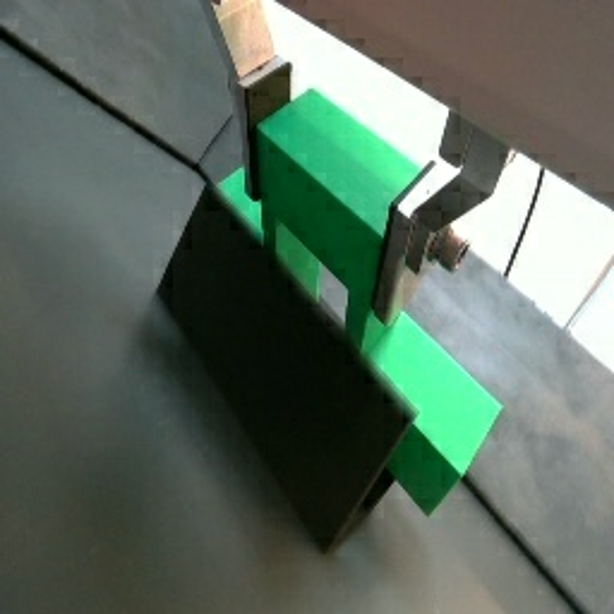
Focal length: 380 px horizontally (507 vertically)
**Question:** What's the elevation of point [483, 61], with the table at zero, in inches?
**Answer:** 3.9 inches

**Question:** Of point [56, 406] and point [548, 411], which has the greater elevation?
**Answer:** point [548, 411]

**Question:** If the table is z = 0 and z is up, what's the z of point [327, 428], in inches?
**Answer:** 1.0 inches

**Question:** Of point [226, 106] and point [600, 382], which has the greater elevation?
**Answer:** point [600, 382]

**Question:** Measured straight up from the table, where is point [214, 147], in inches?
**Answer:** 1.3 inches

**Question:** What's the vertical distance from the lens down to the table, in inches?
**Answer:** 2.8 inches

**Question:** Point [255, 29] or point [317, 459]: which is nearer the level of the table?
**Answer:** point [317, 459]

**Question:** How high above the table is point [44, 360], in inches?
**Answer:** 0.0 inches

